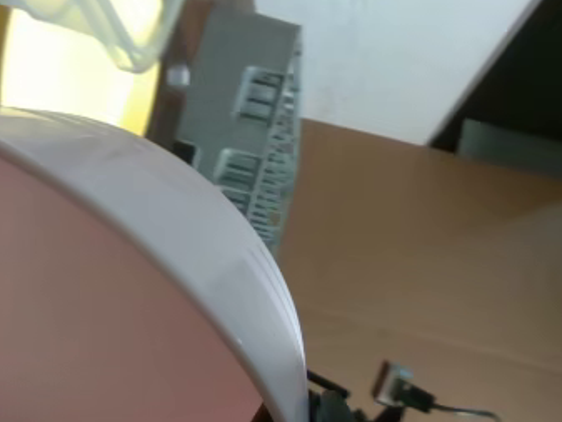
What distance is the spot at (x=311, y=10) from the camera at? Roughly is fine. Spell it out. Thirty-one inches
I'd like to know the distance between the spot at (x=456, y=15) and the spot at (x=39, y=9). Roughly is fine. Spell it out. Twenty-six inches
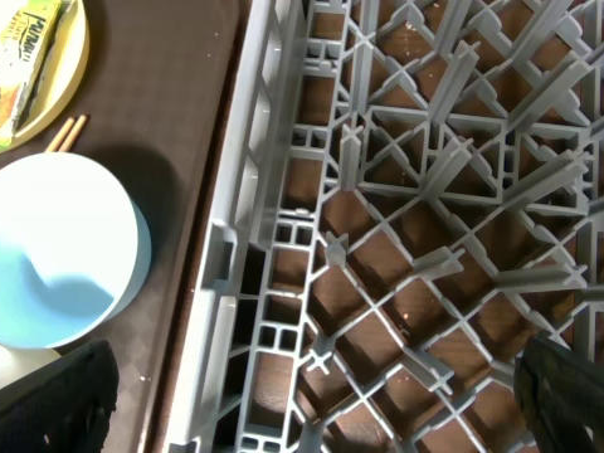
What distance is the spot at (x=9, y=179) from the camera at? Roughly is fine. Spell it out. Ten inches
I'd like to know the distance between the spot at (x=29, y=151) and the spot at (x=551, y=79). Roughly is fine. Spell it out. Fourteen inches
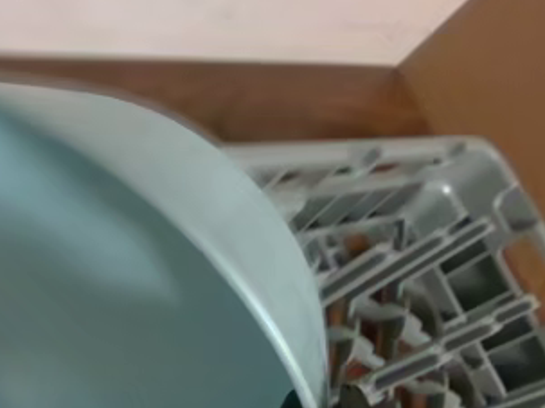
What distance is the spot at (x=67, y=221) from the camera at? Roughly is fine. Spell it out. Five inches
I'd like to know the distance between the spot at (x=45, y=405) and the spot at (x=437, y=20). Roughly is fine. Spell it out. Twenty inches
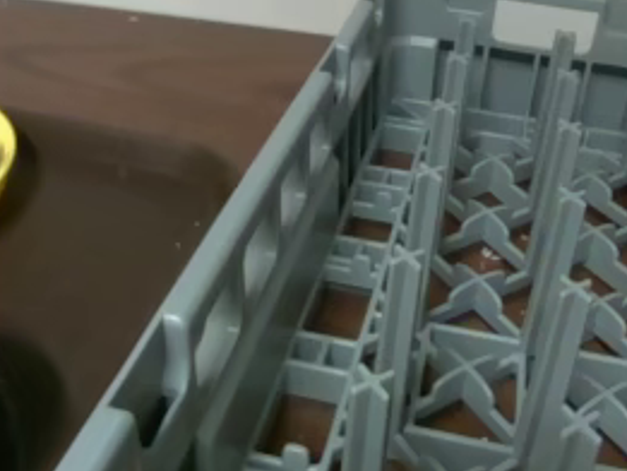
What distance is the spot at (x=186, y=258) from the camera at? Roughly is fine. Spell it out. Fifteen inches
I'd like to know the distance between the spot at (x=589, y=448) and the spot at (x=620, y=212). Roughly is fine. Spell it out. Ten inches
